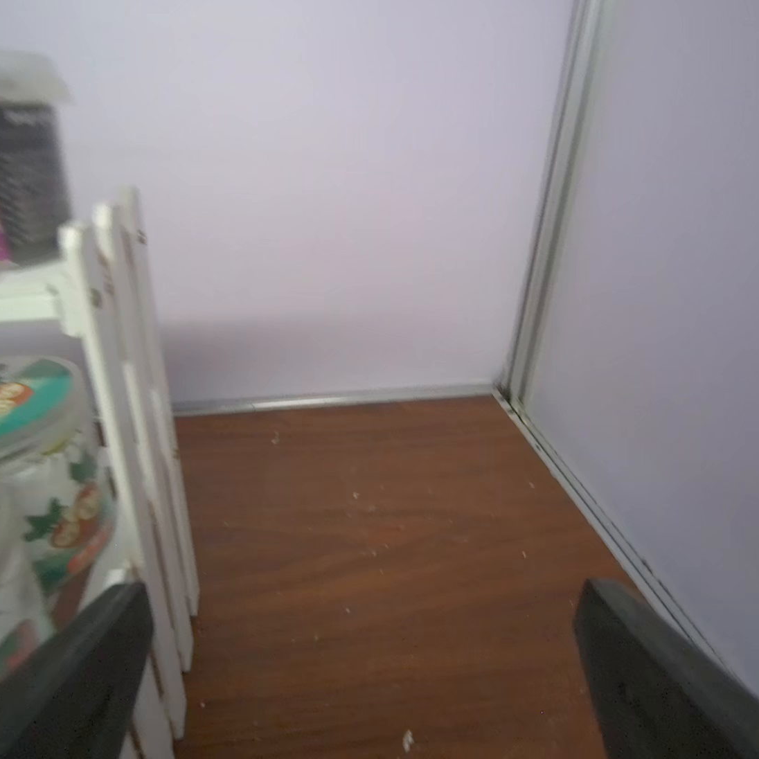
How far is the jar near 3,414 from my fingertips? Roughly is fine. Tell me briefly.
The separation between the fingertips and the jar near 3,414 measures 21 cm.
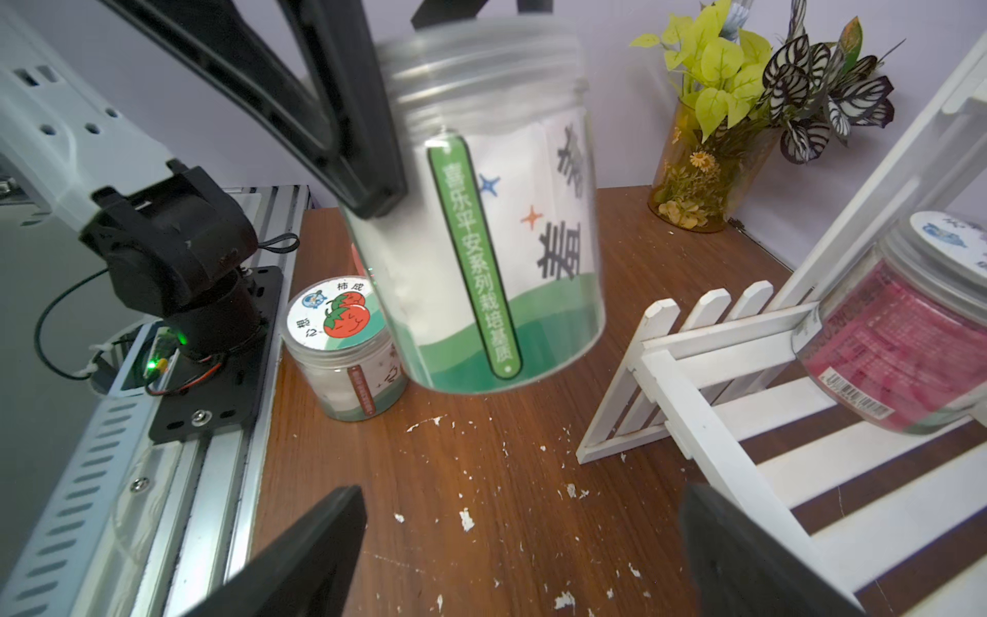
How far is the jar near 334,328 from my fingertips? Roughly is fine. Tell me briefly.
The separation between the fingertips and the jar near 334,328 measures 23 cm.
